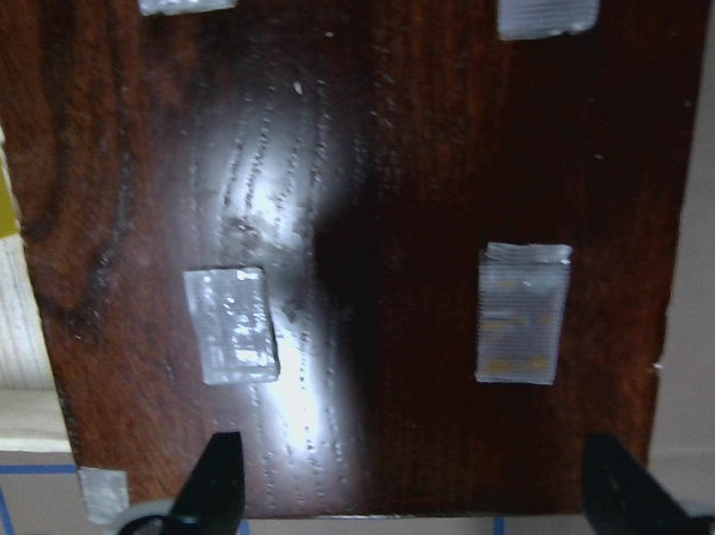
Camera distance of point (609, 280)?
21.5 centimetres
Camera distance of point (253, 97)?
20.3 centimetres
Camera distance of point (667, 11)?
18.6 centimetres
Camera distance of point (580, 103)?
19.6 centimetres
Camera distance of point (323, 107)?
20.2 centimetres
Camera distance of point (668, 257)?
21.1 centimetres
